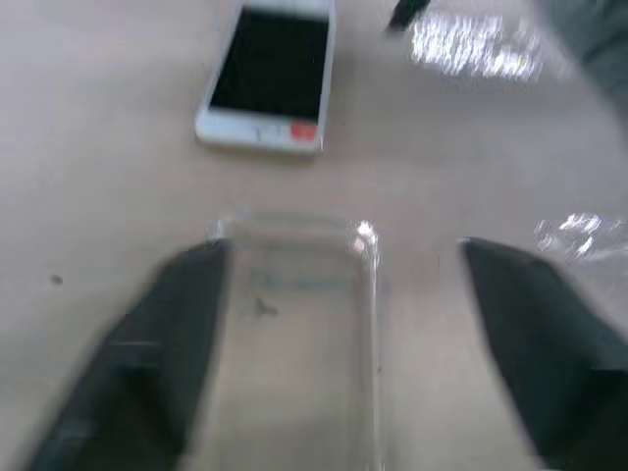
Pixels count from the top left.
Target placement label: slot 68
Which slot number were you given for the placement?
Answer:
I was given slot 68.
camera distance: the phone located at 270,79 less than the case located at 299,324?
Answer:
nope
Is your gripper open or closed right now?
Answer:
Open
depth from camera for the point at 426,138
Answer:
approximately 17.8 cm
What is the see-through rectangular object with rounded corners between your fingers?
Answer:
A clear plastic case or tray
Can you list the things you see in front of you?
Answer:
A phone, a clear case, shiny clear plastic and your gripper fingers
